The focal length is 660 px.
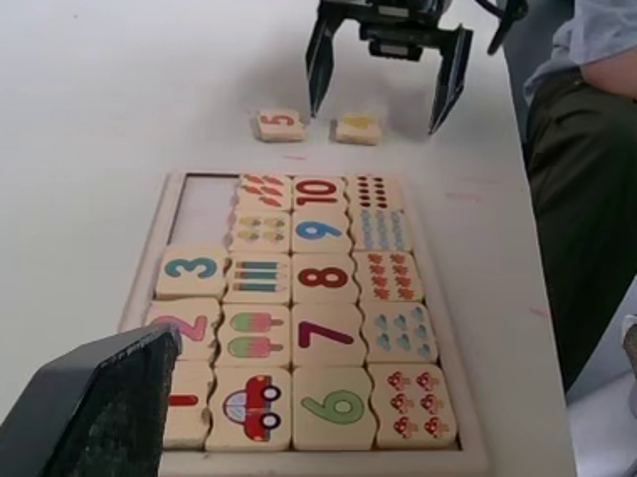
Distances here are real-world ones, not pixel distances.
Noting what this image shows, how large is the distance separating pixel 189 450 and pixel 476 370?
0.368 feet

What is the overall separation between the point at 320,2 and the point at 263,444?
12.49 inches

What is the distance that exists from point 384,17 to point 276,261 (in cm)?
22.1

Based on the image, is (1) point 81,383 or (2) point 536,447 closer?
(1) point 81,383

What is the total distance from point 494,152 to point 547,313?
153mm

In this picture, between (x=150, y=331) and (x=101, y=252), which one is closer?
(x=150, y=331)

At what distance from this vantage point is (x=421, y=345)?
255 mm

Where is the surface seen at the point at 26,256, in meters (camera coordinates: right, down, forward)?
(-0.127, 0.008, 0.293)

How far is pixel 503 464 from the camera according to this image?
0.22m

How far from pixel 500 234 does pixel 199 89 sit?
0.23 metres

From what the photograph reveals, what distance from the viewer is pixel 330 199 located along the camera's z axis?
1.124 ft

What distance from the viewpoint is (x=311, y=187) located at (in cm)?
35.1

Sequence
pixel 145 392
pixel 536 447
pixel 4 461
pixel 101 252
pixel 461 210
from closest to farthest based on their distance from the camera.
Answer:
pixel 4 461 → pixel 145 392 → pixel 536 447 → pixel 101 252 → pixel 461 210

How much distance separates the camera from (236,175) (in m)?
0.36

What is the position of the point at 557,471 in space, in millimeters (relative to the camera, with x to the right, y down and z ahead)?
(80, 78, 217)

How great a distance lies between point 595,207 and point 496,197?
0.55 m

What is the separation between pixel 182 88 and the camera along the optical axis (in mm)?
459

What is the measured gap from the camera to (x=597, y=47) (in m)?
0.90

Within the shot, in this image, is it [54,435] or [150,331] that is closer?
[54,435]

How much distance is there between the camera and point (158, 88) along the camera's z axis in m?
0.46

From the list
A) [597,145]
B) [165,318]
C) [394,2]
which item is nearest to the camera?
[165,318]

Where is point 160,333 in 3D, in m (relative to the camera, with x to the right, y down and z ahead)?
(-0.022, 0.013, 0.092)

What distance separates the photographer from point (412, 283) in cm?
28.8
